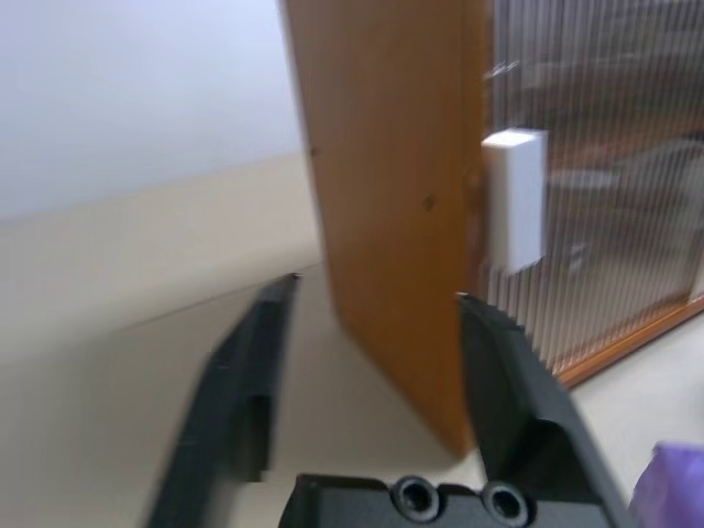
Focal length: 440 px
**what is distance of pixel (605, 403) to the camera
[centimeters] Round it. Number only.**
24

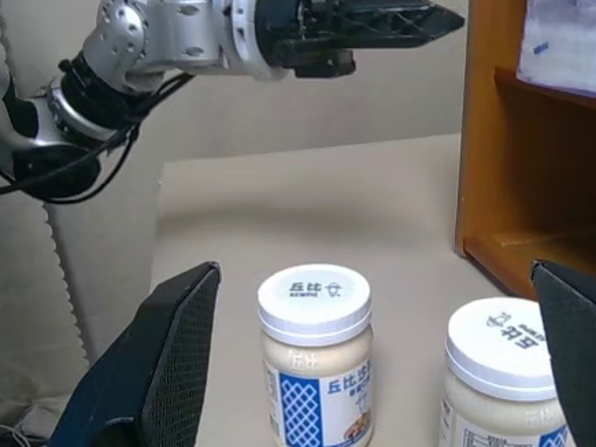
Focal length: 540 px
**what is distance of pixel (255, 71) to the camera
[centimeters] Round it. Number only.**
35

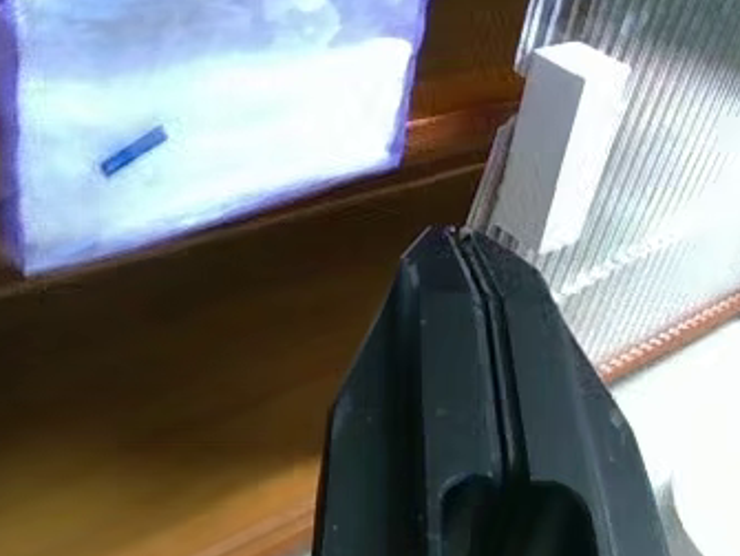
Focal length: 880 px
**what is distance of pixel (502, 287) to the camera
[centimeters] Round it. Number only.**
9

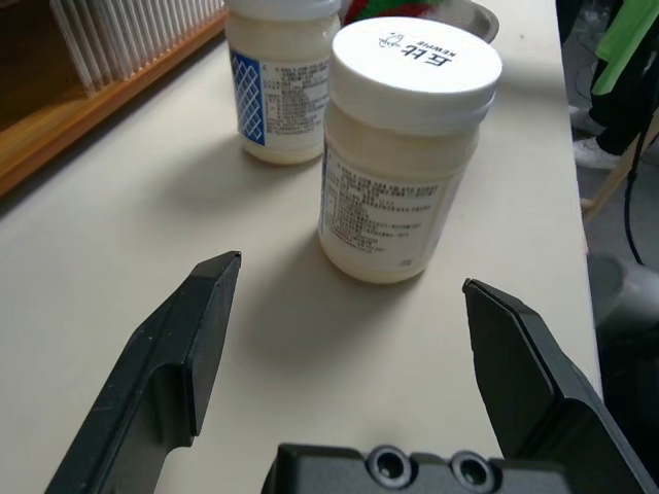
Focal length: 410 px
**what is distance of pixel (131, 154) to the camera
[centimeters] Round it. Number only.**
23

